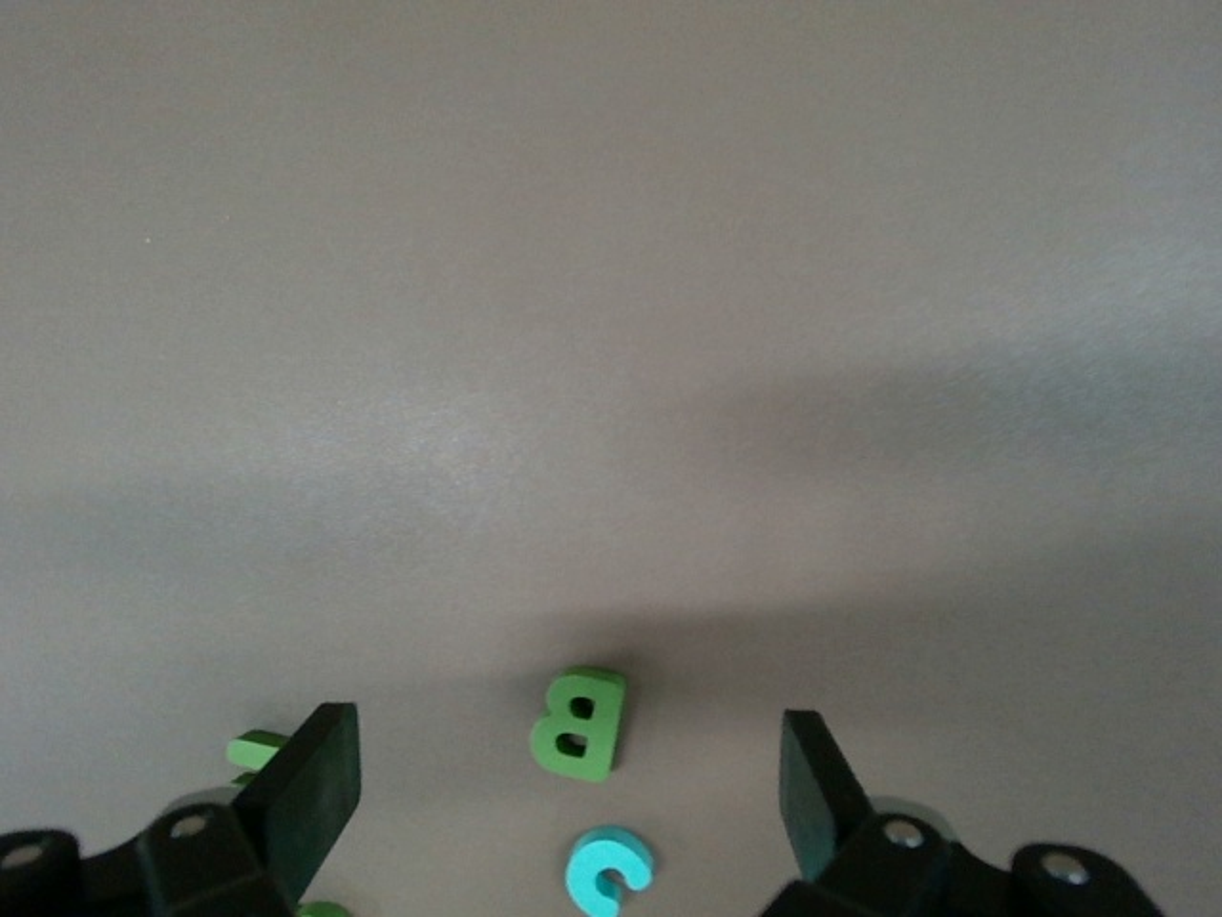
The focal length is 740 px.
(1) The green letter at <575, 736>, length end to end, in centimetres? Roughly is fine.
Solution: 3
